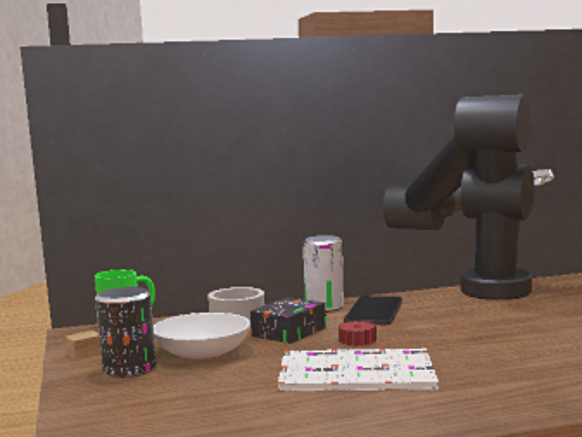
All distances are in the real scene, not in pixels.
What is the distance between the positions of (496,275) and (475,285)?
0.04 metres

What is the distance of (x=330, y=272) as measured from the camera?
1.31 metres

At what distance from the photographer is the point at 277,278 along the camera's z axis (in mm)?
1756

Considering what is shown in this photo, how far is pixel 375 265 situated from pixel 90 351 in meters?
0.85

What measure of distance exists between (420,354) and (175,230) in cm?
77.4

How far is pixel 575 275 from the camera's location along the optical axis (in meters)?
1.53

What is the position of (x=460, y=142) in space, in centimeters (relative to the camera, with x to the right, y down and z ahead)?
(28.2, -12.4, 134.1)

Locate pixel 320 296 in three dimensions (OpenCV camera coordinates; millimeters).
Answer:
(49, 132, 1318)

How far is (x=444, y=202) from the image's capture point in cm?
159.9

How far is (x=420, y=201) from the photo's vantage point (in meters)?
1.54

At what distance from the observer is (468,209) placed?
1.39 metres

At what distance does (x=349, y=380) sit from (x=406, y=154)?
926 mm

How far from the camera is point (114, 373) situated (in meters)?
1.03

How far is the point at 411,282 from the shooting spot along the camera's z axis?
6.057ft

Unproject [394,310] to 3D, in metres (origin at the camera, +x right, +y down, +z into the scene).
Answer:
(0.170, 0.152, 1.293)

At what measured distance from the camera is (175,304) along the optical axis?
1.70 m

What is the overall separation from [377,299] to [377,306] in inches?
1.86
